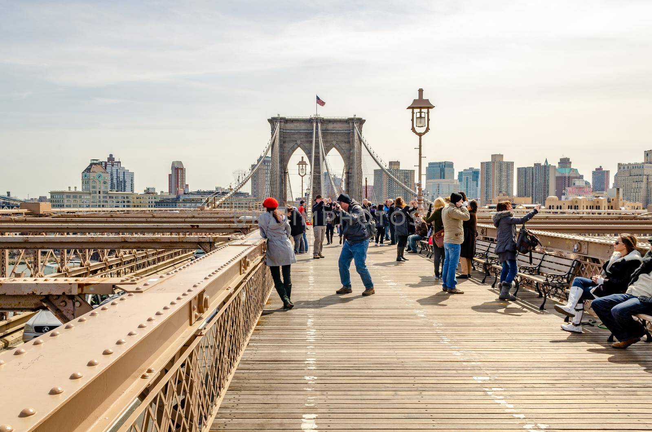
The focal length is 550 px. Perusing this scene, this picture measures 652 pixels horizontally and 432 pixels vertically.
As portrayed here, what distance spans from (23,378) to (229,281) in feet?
9.07

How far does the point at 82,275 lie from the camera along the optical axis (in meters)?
14.9

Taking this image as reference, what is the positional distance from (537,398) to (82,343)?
332 cm

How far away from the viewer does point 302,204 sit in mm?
18062

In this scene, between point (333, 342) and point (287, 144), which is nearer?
point (333, 342)

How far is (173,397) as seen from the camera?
2.68m

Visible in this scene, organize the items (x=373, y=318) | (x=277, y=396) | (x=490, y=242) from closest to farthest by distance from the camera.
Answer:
(x=277, y=396) → (x=373, y=318) → (x=490, y=242)

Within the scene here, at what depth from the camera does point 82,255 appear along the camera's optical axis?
595 inches

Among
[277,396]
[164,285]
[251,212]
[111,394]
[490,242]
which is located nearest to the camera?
[111,394]

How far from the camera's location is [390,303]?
7.62 meters

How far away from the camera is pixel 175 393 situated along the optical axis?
2586 millimetres

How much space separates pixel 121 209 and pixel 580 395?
23834 mm

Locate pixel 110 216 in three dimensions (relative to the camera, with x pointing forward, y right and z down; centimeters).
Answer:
(1653, -654, 1)

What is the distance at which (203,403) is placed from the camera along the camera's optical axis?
3.40 meters

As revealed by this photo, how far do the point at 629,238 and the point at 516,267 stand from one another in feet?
7.52

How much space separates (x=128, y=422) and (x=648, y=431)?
3212 mm

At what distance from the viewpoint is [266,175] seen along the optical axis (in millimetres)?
68000

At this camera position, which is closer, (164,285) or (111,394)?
(111,394)

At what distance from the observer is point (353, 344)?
549cm

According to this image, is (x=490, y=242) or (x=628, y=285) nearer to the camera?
(x=628, y=285)

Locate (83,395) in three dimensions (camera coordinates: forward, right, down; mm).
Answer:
(1648, -733, 541)

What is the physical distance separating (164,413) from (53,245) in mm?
6490

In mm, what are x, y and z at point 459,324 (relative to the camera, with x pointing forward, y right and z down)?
(6383, 1561, 1265)
